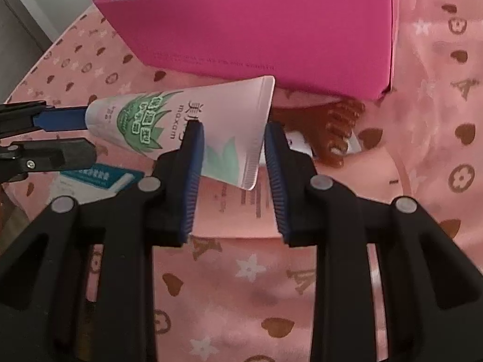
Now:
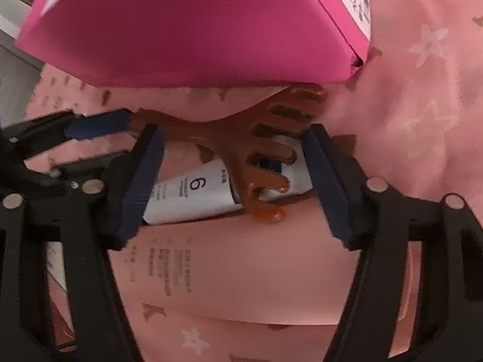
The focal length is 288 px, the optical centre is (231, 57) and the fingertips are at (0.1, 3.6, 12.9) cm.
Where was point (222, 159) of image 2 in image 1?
[302, 133]
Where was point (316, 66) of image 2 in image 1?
[360, 88]
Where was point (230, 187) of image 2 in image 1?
[309, 147]
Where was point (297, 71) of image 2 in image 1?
[343, 88]
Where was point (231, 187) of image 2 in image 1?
[309, 147]
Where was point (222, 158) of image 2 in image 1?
[302, 133]
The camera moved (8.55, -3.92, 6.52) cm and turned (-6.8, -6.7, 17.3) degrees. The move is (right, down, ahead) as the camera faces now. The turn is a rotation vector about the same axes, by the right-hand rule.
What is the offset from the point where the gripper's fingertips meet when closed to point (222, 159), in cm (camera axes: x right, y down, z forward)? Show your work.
In image 1: (302, 133)
Lens distortion: small
With the camera's turn undone = (302, 133) rotated by (6.8, 6.7, -17.3) degrees = (352, 70)
Parallax in x = 352 - 222 = 130 px
Pixels from centre = 352 - 231 = 121 px
Depth = (focal length * move right - pixels from centre * move ahead) / parallax = (288 * 8.55 - 121 * 6.52) / 130 = (2462.4 - 788.92) / 130 = 1673.48 / 130 = 12.9 cm
Right of the camera: about -0.4 cm
Down from the camera: about 4.8 cm
Offset = (right, down, depth) - fingertips = (-0.4, 4.8, 12.9) - (0.1, 3.6, 12.9) = (-0.5, 1.2, 0.0) cm
Between the fingers? maybe
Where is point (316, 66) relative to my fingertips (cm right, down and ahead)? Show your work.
In image 1: (360, 88)
Lens distortion: too large to triangulate
Depth: about 11.5 cm
Right of the camera = (x - centre x) * depth / focal length = (316 - 231) * 11.5 / 288 = 3.4 cm
Down from the camera = (y - centre y) * depth / focal length = (66 - 57) * 11.5 / 288 = 0.4 cm
Offset = (right, down, depth) - fingertips = (3.4, 0.4, 11.5) - (0.1, 3.6, 12.9) = (3.3, -3.2, -1.4) cm
Between the fingers? no
